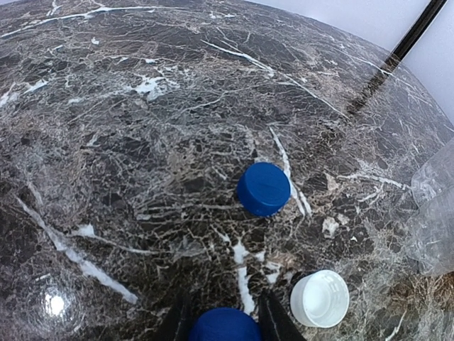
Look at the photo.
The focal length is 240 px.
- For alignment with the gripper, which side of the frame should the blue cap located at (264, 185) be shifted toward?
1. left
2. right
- 1. left
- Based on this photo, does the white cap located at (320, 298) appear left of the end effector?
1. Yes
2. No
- 2. No
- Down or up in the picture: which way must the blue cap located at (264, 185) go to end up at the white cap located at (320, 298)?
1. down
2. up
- 1. down
